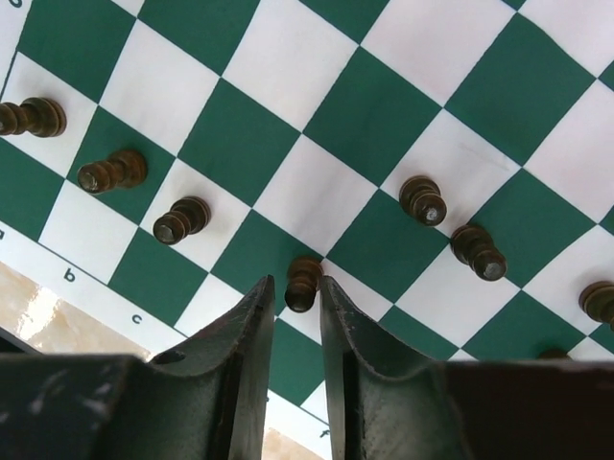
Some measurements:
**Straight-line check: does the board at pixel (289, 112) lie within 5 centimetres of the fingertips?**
no

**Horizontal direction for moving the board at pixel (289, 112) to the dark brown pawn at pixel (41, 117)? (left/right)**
left

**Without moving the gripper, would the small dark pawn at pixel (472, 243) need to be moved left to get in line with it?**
yes

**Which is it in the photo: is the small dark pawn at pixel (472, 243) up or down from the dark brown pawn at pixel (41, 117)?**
down

